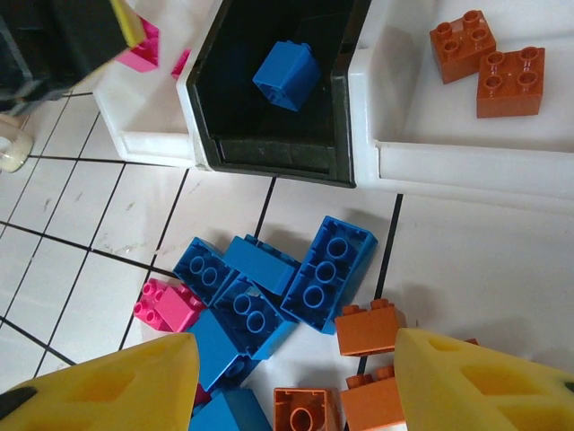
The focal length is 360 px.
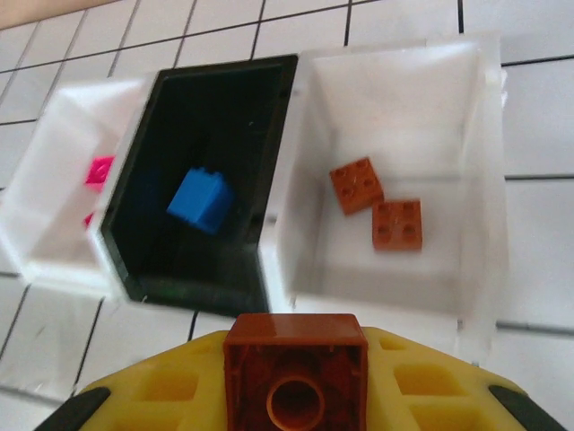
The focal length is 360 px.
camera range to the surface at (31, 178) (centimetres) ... 30
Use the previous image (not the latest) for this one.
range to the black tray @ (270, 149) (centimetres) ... 24
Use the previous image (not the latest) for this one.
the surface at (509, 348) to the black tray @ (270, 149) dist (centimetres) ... 18
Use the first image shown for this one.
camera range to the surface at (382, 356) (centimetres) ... 20
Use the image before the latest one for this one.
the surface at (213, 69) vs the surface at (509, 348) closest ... surface at (509, 348)
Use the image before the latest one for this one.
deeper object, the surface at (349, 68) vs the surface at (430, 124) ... surface at (430, 124)
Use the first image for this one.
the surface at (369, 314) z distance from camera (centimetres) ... 18
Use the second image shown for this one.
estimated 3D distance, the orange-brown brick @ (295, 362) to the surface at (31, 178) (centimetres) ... 32
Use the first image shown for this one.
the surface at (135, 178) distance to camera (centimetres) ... 37
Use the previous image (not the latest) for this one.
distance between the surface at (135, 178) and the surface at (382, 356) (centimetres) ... 30
